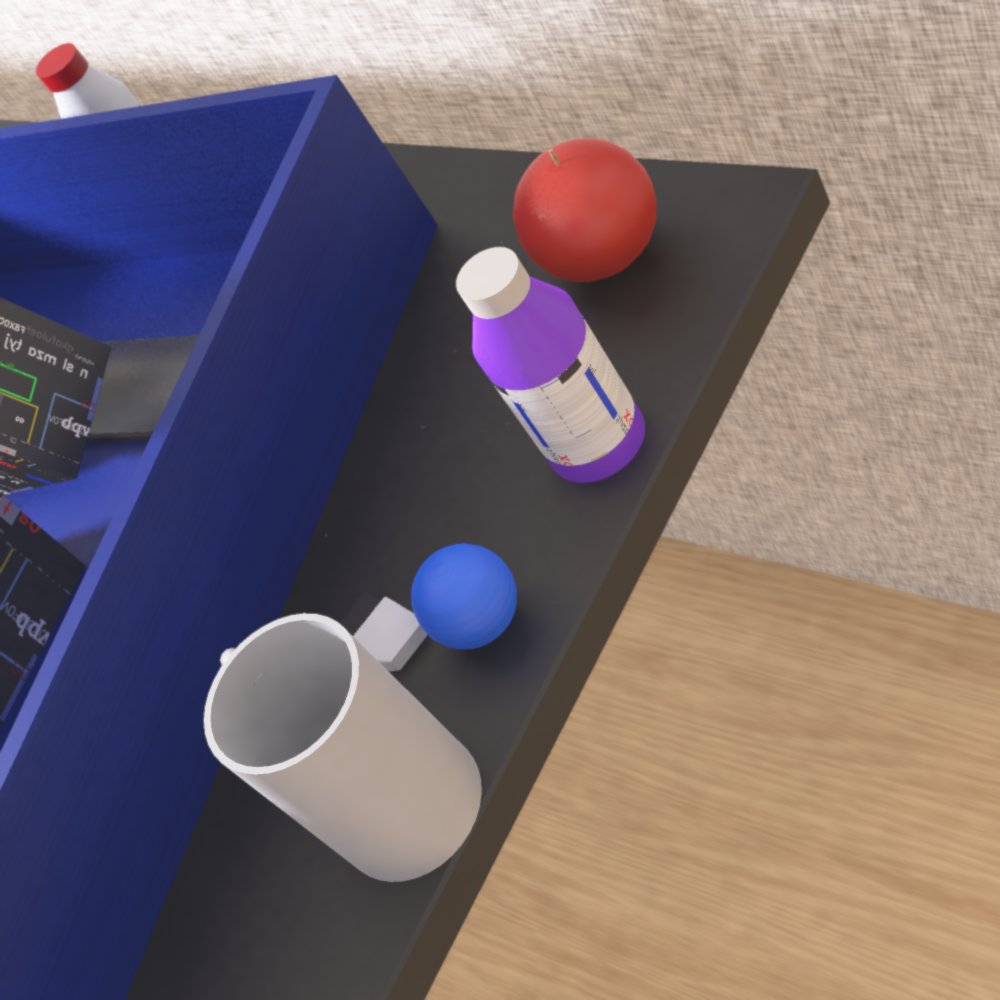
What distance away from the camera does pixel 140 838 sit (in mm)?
726

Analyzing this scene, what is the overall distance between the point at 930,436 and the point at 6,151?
825mm

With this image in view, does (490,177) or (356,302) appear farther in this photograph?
(490,177)

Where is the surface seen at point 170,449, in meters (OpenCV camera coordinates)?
(-0.154, -0.024, 0.741)

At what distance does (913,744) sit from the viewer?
1596 mm

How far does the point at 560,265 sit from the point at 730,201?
0.10 metres

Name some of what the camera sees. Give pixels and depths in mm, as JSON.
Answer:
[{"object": "bottle", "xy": [549, 368], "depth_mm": 709}, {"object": "ball", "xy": [464, 596], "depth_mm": 709}]

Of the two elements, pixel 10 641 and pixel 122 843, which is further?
pixel 10 641

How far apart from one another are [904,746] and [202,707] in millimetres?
1013

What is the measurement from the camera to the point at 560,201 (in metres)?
0.80

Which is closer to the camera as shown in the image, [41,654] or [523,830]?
[41,654]

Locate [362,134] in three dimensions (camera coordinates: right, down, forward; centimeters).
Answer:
(-7.6, -20.1, 87.1)

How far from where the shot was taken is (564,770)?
5.766ft

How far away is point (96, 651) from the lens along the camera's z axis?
70.1cm

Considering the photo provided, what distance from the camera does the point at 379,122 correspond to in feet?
4.58

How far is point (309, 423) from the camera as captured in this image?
832 millimetres

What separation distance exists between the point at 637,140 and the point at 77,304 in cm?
45.8

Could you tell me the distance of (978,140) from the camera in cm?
106.0
